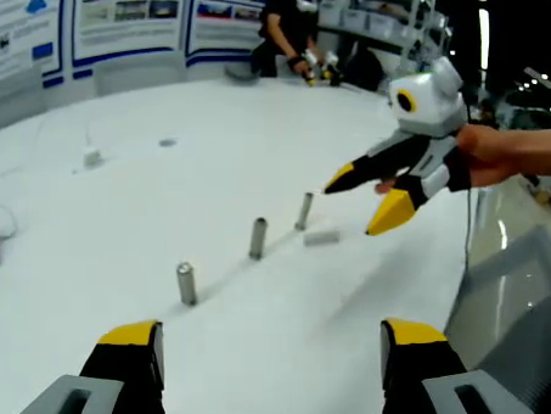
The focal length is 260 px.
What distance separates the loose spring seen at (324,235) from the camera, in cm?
34.5 centimetres

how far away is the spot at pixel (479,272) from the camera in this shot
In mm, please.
306 millimetres

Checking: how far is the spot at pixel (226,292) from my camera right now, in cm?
26.1 centimetres

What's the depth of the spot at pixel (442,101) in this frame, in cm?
19.8 centimetres

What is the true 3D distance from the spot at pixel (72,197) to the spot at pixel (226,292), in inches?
12.0 inches

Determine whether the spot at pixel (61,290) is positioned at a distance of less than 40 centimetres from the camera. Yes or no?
Yes

